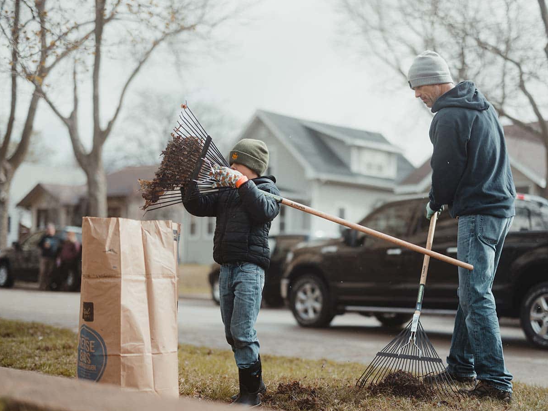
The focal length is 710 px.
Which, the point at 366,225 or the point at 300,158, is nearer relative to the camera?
the point at 366,225

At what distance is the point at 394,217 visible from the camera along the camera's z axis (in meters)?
10.1

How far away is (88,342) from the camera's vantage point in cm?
383

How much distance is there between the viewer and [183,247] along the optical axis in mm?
39685

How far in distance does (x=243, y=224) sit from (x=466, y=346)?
6.24ft

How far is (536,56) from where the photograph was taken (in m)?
17.3

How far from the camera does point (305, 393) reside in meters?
4.59

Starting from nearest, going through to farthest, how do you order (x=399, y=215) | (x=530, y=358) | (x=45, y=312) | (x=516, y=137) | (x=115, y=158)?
(x=530, y=358) < (x=399, y=215) < (x=45, y=312) < (x=516, y=137) < (x=115, y=158)

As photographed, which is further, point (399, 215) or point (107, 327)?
point (399, 215)

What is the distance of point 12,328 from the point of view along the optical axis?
872cm

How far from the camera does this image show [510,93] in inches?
715

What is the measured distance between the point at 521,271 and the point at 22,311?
860 cm

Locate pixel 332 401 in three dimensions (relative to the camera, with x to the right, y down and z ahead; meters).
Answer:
(0.36, 1.21, 4.37)

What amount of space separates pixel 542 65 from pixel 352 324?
9.01 meters

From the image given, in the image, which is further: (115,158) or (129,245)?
(115,158)

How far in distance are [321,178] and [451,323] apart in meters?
17.5

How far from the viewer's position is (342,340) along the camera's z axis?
9.54 meters

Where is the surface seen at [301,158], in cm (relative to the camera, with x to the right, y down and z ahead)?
(115, -201, 3019)

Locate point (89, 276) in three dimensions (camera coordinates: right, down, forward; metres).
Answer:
(-0.98, 0.37, 3.80)

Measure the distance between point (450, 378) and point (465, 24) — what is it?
14.8 meters

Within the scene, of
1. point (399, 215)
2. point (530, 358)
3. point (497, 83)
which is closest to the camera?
point (530, 358)

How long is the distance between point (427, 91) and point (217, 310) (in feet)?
35.8

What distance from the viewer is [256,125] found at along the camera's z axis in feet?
108
